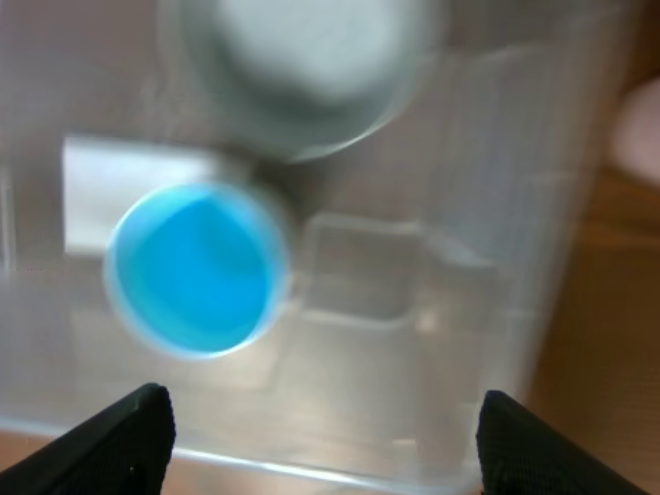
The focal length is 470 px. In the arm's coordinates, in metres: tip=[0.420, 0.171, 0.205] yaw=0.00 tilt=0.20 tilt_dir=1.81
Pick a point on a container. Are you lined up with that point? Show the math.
Container: pixel (435, 206)
Going straight down, the gripper lands at: (337, 233)
Offset right in the picture ~ 0.062 m
Offset up in the picture ~ 0.018 m
Picture right, in the arm's axes = (cos(yaw), sin(yaw)) = (cos(0.00), sin(0.00)) = (1.000, 0.000)
Picture up, in the arm's axes = (-sin(yaw), cos(yaw)) = (0.000, 1.000)
Move = offset right * picture right + offset up * picture up = 0.062 * (1.000, 0.000) + 0.018 * (0.000, 1.000) = (0.062, 0.018) m
New position = tip + move = (0.420, 0.171) + (0.062, 0.018) = (0.482, 0.189) m
Length of the move = sqrt(0.062**2 + 0.018**2) = 0.065 m
Lined up (within 0.02 m)? 0.065 >= 0.02, so no
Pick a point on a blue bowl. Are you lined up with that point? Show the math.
Blue bowl: pixel (198, 255)
Going straight down, the gripper lands at: (337, 233)
Offset right in the picture ~ -0.068 m
Offset up in the picture ~ 0.003 m
Picture right, in the arm's axes = (cos(yaw), sin(yaw)) = (cos(0.00), sin(0.00)) = (1.000, 0.000)
Picture up, in the arm's axes = (-sin(yaw), cos(yaw)) = (0.000, 1.000)
Move = offset right * picture right + offset up * picture up = -0.068 * (1.000, 0.000) + 0.003 * (0.000, 1.000) = (-0.068, 0.003) m
New position = tip + move = (0.420, 0.171) + (-0.068, 0.003) = (0.352, 0.174) m
Length of the move = sqrt((-0.068)**2 + 0.003**2) = 0.068 m
Lined up (within 0.02 m)? 0.068 >= 0.02, so no
